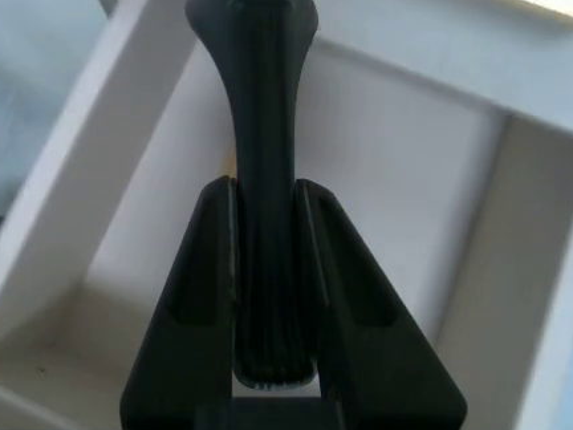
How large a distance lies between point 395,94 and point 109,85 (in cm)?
33.7

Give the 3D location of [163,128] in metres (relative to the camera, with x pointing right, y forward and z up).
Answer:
(-0.125, 0.427, 0.089)

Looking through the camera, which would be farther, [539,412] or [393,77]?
[393,77]

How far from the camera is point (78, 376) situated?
34.5 cm

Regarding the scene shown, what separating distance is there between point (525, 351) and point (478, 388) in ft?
0.169

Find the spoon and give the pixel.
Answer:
(256, 100)

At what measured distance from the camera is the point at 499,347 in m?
0.359

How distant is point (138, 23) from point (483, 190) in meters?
0.395

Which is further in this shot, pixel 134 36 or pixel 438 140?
pixel 438 140

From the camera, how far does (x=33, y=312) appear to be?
0.316 metres

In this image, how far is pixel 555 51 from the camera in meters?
0.268

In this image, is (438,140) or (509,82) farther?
(438,140)

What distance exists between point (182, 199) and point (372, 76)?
267 mm

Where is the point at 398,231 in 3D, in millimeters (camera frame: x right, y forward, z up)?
(118, 484, -18)

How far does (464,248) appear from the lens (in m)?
0.484

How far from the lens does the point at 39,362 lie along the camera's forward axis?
325mm

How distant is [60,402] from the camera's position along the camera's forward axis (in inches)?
10.96

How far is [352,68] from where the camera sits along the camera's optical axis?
51.3cm
